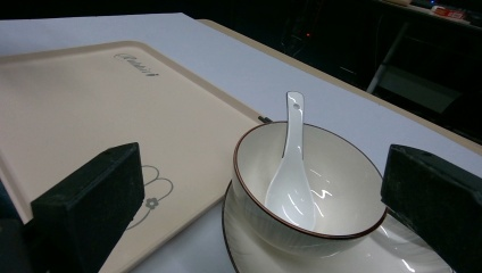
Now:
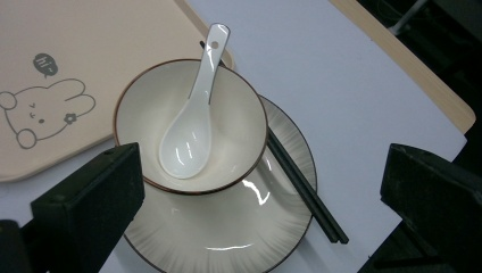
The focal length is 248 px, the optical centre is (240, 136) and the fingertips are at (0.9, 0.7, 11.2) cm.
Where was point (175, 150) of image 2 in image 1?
[282, 209]
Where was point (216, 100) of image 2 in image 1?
[307, 157]
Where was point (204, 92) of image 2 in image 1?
[296, 148]
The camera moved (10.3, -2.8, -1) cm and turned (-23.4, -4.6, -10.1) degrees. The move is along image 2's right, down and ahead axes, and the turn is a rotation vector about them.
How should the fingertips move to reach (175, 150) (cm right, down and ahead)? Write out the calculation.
Same point in image 1: (282, 209)
Lens distortion: small
Without the rotation = (282, 209) rotated by (23.4, 4.6, 10.1) degrees = (297, 114)
Parallax in x = 297 - 175 = 122 px
Pixels from centre = 297 - 240 = 57 px
Depth = (focal length · move right - pixels from centre · move ahead) / parallax = (248 · 10.3 - 57 · (-1)) / 122 = (2554.4 - (-57)) / 122 = 2611.4 / 122 = 21.4 cm
Right of the camera = (x - centre x) · depth / focal length = (175 - 240) · 21.4 / 248 = -5.6 cm
Down from the camera = (y - centre y) · depth / focal length = (150 - 136) · 21.4 / 248 = 1.2 cm
From the fingertips = (right, down, depth) - fingertips = (-5.6, 1.2, 21.4) - (0.9, 0.7, 11.2) = (-6.5, 0.5, 10.2) cm
Would closing now pinch that exact spot? no
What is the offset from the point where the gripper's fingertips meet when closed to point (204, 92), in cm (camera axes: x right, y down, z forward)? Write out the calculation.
Same point in image 1: (296, 148)
Lens distortion: small
Without the rotation = (296, 148) rotated by (23.4, 4.6, 10.1) degrees = (328, 55)
Parallax in x = 328 - 204 = 124 px
Pixels from centre = 328 - 240 = 88 px
Depth = (focal length · move right - pixels from centre · move ahead) / parallax = (248 · 10.3 - 88 · (-1)) / 124 = (2554.4 - (-88)) / 124 = 2642.4 / 124 = 21.3 cm
Right of the camera = (x - centre x) · depth / focal length = (204 - 240) · 21.3 / 248 = -3.1 cm
Down from the camera = (y - centre y) · depth / focal length = (92 - 136) · 21.3 / 248 = -3.8 cm
From the fingertips = (right, down, depth) - fingertips = (-3.1, -3.8, 21.3) - (0.9, 0.7, 11.2) = (-4.0, -4.5, 10.1) cm
Would closing now pinch that exact spot? no
